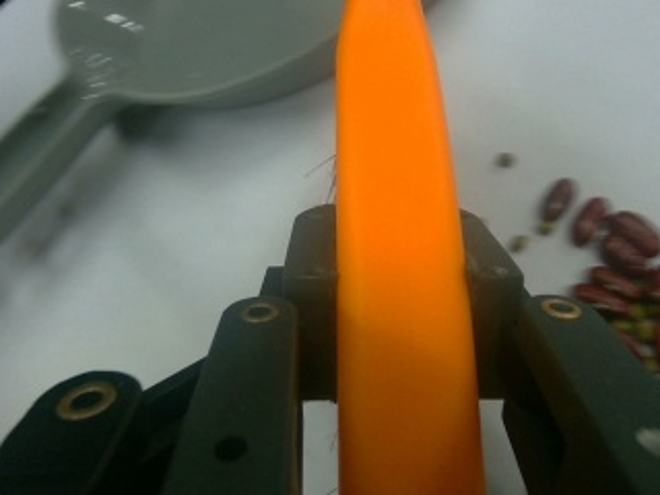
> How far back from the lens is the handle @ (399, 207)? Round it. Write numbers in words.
seven centimetres
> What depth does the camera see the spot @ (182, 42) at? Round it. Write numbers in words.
twenty-three centimetres
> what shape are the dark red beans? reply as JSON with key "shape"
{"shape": "oval"}
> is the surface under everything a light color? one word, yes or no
Yes
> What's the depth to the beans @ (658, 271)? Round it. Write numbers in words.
twelve centimetres
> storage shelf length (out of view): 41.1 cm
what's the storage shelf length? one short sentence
The storage shelf is 41.1 cm long.
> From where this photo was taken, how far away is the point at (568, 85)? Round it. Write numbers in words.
fifteen centimetres
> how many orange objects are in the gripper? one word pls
One
